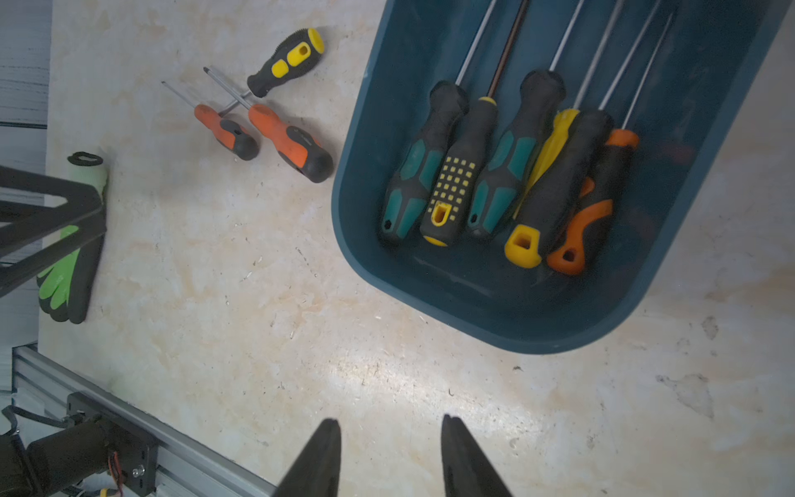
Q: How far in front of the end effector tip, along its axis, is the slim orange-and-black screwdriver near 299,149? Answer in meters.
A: 0.177
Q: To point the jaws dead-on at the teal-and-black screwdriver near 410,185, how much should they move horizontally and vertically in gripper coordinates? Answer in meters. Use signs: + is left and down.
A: -0.011, -0.048
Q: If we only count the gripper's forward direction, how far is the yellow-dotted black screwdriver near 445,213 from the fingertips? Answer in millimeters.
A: 114
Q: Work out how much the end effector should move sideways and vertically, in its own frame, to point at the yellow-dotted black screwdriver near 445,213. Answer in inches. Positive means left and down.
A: -1.3, -1.3
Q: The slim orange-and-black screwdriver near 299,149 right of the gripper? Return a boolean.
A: false
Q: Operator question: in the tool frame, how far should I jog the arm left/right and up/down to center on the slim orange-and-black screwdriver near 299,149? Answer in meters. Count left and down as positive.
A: 0.077, -0.064
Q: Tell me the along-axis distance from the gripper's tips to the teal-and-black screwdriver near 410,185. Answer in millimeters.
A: 127
